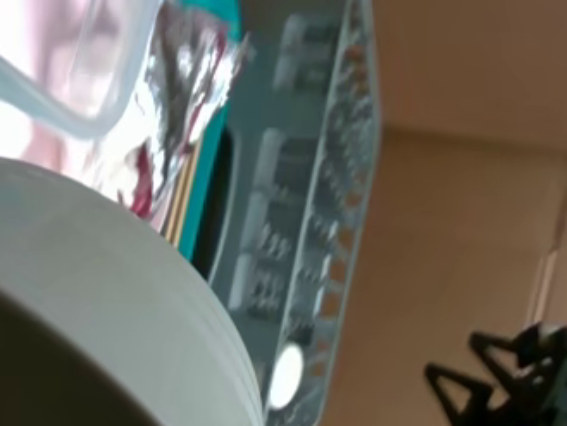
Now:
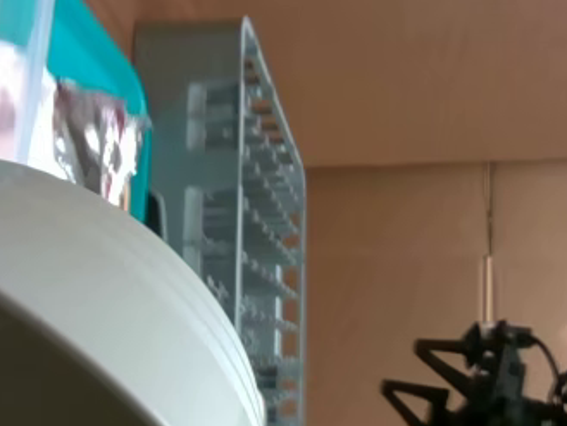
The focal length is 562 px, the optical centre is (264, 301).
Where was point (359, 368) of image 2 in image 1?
[394, 340]
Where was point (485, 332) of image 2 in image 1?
[544, 335]
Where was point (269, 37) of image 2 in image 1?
out of view
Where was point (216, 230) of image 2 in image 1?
[285, 178]
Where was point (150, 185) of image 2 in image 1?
[228, 121]
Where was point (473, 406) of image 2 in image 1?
[516, 408]
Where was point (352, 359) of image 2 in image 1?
[389, 331]
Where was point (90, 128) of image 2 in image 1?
[185, 49]
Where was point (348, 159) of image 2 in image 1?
[427, 125]
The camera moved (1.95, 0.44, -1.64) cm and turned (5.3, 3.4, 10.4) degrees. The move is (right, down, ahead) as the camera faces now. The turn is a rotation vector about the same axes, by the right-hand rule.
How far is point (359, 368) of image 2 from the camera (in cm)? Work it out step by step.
Same point in image 1: (394, 340)
Lens distortion: small
Corrected for the turn = (394, 340) rotated by (-5.3, -3.4, -10.4) degrees = (370, 370)
Shift in x = 370 − 359 = 11 px
Pixels from centre = 370 − 264 = 106 px
Depth = (focal length × move right − pixels from centre × move ahead) ÷ shift = (562 × 1.95 − 106 × (-1.64)) ÷ 11 = (1095.9 − (-173.84)) ÷ 11 = 1269.74 ÷ 11 = 115.4 cm
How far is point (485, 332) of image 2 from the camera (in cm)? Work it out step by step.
Same point in image 1: (544, 335)
Lens distortion: small
Corrected for the turn = (544, 335) rotated by (-5.3, -3.4, -10.4) degrees = (511, 338)
Shift in x = 511 − 485 = 26 px
Pixels from centre = 511 − 264 = 247 px
Depth = (focal length × move right − pixels from centre × move ahead) ÷ shift = (562 × 1.95 − 247 × (-1.64)) ÷ 26 = (1095.9 − (-405.08)) ÷ 26 = 1500.98 ÷ 26 = 57.7 cm
